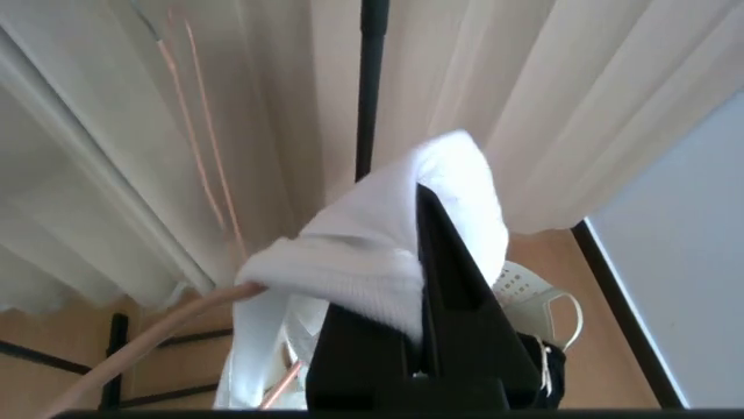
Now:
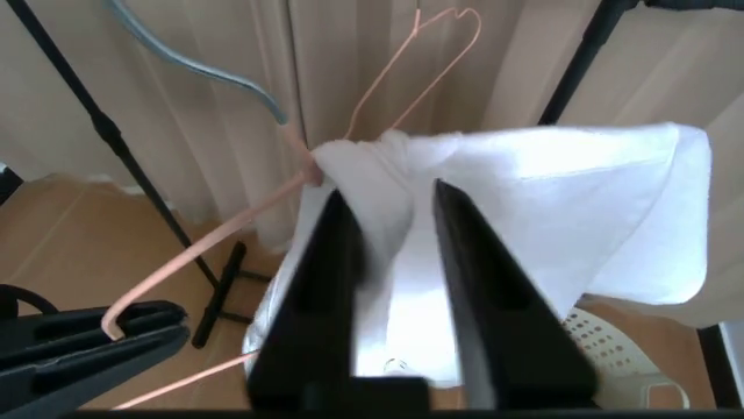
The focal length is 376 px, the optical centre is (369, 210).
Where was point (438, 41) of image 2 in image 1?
[238, 46]
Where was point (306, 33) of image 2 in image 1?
[69, 74]
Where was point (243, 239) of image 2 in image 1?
[119, 308]
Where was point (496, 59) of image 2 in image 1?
[310, 50]
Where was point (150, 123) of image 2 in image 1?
out of view
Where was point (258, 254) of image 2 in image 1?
[140, 317]
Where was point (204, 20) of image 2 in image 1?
out of view
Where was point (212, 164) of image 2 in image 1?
[31, 250]
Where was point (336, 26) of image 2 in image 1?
[104, 58]
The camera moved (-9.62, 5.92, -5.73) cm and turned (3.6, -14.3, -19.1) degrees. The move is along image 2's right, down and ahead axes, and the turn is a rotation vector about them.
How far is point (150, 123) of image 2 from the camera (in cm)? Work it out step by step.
In image 1: out of view, so can't triangulate
Depth ≈ 94.7 cm
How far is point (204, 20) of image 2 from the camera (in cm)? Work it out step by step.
In image 1: out of view, so can't triangulate
Depth ≈ 68.0 cm
